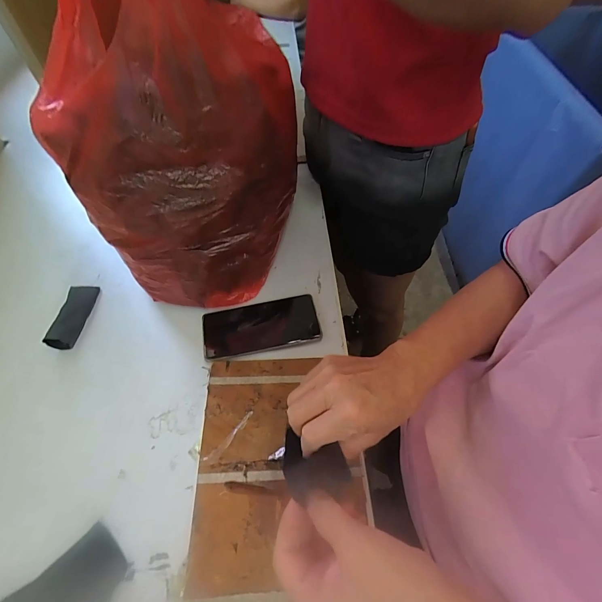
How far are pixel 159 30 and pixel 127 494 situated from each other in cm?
43.4

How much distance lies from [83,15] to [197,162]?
131mm

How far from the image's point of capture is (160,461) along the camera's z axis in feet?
1.204

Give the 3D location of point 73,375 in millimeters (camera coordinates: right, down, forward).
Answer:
(-300, 98, 424)

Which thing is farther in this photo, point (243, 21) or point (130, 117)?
point (243, 21)

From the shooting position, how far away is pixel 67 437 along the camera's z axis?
0.381m

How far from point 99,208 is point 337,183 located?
343 millimetres

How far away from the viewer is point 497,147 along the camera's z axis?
35.34 inches

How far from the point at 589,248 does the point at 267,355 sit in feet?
1.109

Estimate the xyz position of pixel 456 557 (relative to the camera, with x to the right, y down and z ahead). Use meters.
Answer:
(0.136, 0.224, 0.281)

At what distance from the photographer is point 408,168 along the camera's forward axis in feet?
1.474

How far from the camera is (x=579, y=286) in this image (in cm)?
22.1

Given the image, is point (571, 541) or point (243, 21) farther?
point (243, 21)

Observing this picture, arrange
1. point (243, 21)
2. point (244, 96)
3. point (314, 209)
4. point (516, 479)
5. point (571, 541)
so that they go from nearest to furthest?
point (571, 541) → point (516, 479) → point (244, 96) → point (243, 21) → point (314, 209)

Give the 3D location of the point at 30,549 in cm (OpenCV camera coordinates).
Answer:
(-27.1, 24.9, 32.1)

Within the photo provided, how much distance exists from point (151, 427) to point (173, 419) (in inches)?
1.01

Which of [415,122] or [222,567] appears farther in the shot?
[415,122]

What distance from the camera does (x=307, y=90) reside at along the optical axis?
19.95 inches

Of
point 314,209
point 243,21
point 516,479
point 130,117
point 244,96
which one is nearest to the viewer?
point 516,479

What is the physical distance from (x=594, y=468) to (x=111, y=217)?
0.457 m

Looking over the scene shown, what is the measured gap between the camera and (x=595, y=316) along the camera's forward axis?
0.692ft

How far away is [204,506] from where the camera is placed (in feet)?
1.092

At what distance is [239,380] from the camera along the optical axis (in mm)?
407
